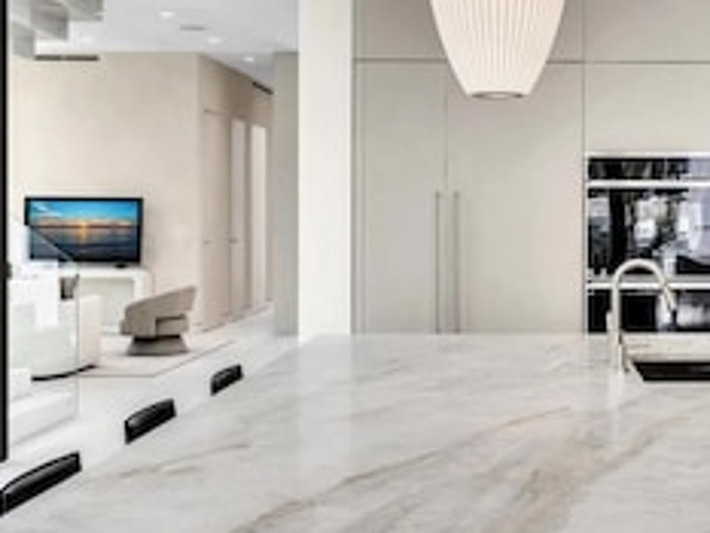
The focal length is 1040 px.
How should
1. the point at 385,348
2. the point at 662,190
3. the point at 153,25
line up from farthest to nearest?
the point at 153,25 > the point at 662,190 > the point at 385,348

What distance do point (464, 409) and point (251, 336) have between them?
29.8ft

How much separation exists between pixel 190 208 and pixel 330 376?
348 inches

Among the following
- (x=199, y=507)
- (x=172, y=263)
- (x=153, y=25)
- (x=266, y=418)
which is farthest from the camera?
(x=172, y=263)

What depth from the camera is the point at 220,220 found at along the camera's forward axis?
483 inches

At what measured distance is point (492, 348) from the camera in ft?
10.7

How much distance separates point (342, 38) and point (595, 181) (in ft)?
4.44

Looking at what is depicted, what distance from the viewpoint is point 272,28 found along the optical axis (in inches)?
368

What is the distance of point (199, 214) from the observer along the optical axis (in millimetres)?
11457

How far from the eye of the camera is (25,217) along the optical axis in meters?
11.7

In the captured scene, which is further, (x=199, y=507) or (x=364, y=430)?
(x=364, y=430)

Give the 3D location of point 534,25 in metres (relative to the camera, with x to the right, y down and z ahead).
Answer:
(0.35, -0.47, 1.97)

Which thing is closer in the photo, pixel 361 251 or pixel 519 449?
pixel 519 449

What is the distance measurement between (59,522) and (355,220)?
3460 mm

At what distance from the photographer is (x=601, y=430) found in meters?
1.95

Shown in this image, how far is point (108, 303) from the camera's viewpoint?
11.4 meters

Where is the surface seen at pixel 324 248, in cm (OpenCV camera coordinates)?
(-12, -9, 495)

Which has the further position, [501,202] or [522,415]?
[501,202]

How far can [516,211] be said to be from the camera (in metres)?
4.78

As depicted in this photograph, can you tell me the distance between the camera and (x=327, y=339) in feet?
12.0

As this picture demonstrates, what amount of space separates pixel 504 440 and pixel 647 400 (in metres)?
0.54

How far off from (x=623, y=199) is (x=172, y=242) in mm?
7441

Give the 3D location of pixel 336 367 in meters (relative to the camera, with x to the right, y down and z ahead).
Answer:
(-0.04, 0.28, 2.93)
